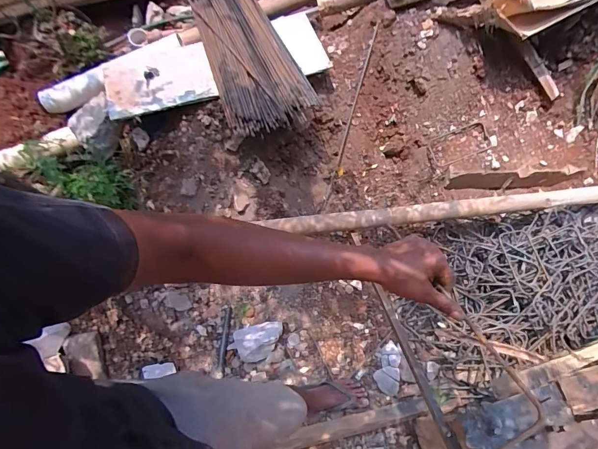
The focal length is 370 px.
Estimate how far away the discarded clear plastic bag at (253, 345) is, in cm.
138.0
